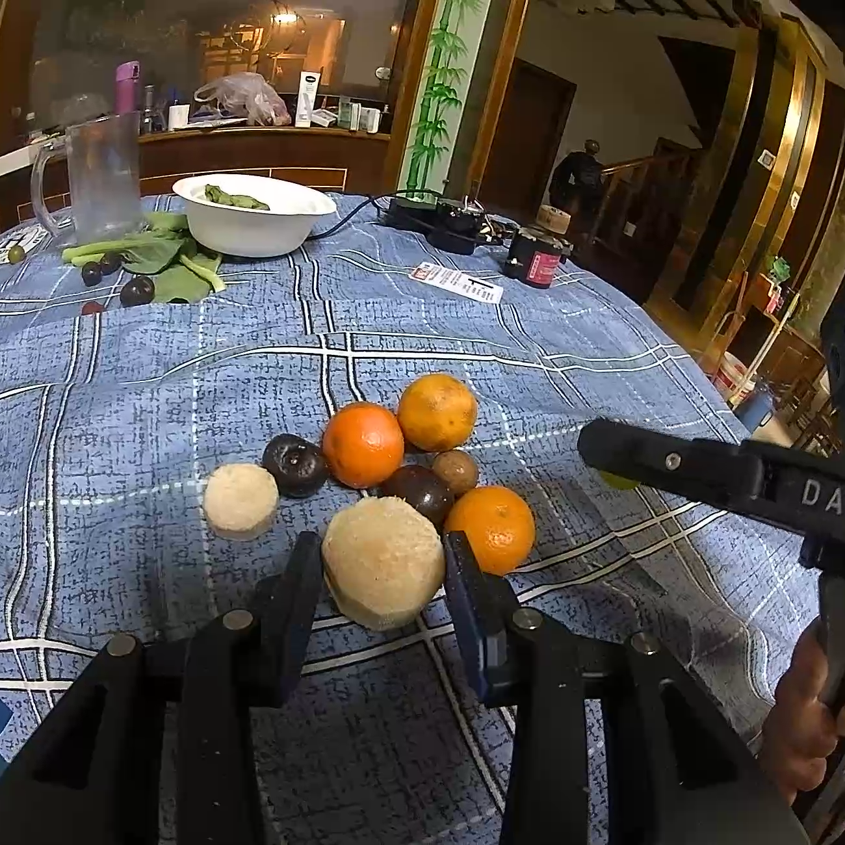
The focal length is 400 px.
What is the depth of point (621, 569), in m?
0.156
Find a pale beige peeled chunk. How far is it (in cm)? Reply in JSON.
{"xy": [382, 552], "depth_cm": 10.9}
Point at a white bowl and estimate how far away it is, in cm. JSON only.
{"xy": [245, 233], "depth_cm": 27.3}
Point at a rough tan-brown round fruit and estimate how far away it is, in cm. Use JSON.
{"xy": [454, 467], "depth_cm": 16.2}
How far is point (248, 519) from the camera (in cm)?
13.6
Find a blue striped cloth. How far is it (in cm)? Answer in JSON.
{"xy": [64, 438], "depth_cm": 14.2}
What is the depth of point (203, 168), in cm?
74.3
